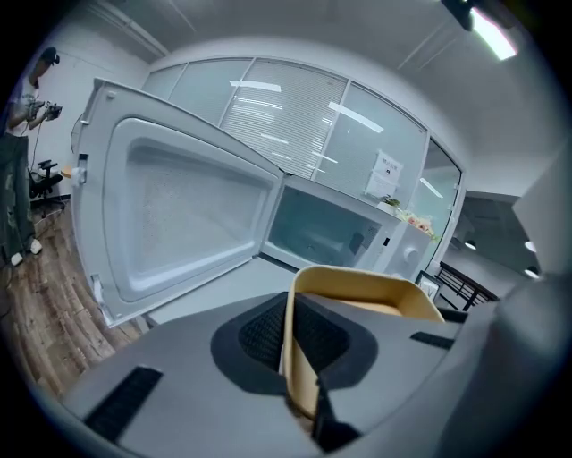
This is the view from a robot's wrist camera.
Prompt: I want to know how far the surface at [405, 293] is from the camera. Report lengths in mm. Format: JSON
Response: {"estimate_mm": 131}

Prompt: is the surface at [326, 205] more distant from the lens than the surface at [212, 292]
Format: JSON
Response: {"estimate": true}

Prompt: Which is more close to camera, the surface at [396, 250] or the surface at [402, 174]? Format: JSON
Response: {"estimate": "surface at [396, 250]"}

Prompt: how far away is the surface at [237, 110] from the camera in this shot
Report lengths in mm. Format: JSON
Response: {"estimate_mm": 1060}

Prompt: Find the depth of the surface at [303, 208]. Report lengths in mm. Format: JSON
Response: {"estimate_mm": 357}

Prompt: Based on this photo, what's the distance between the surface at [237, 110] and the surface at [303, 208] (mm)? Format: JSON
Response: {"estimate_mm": 1454}

